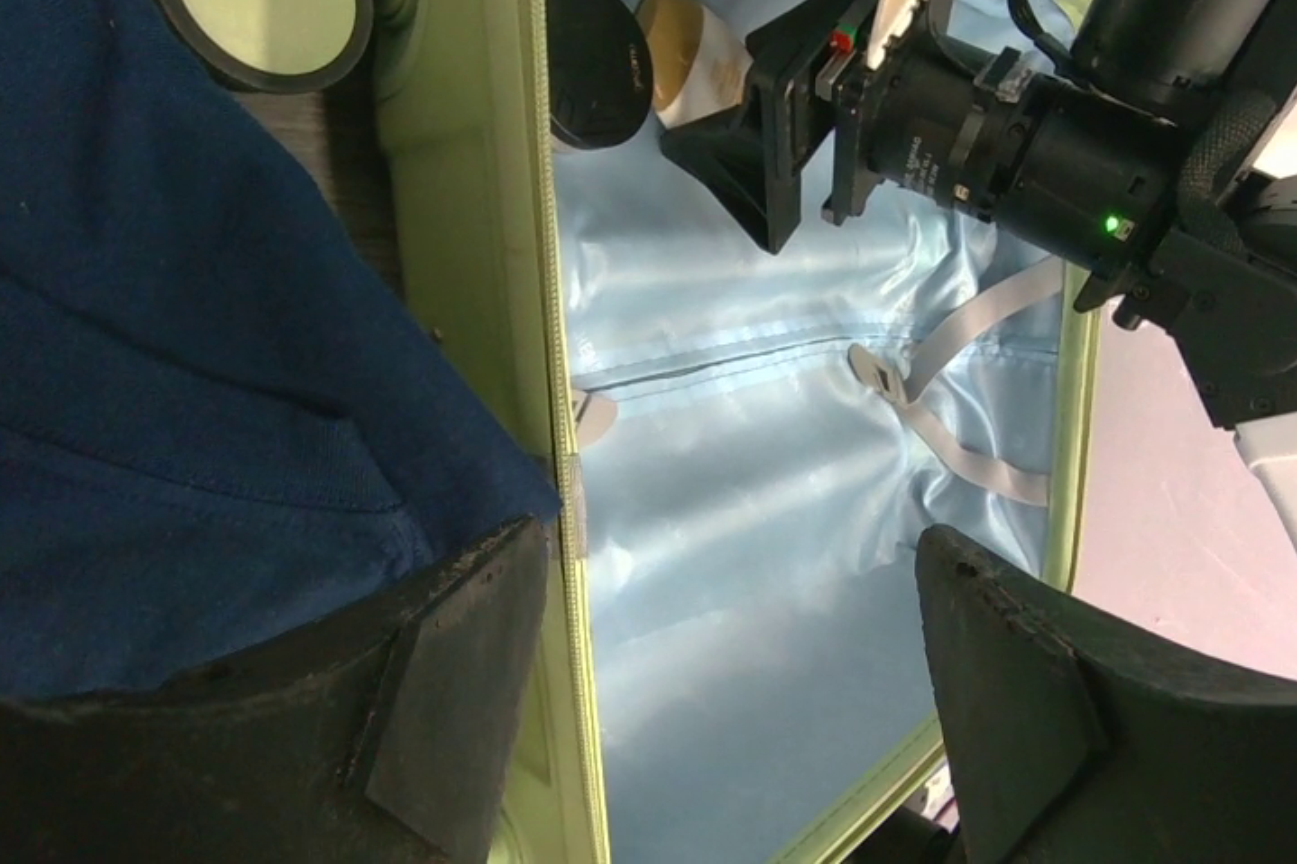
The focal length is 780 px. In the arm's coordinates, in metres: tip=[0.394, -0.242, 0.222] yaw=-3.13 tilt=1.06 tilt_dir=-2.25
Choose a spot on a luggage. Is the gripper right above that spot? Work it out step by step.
Luggage: pixel (727, 738)
Spot straight below the gripper: (518, 481)
Gap right in the image ≈ 0.184 m
Gap up in the image ≈ -0.180 m
Image right, in the arm's axes = (cos(yaw), sin(yaw)) = (cos(-3.13), sin(-3.13)) = (-1.000, -0.012)
Image up, in the arm's axes = (-sin(yaw), cos(yaw)) = (0.012, -1.000)
Move = gap right × image right + gap up × image up = 0.184 × (-1.000, -0.012) + (-0.180) × (0.012, -1.000) = (-0.186, 0.178) m
Goal = tip + move = (0.394, -0.242) + (-0.186, 0.178) = (0.208, -0.064) m
Distance to move = √((-0.186)² + 0.178²) = 0.257 m
Lined up (within 0.02 m)? 0.257 ≥ 0.02, so no
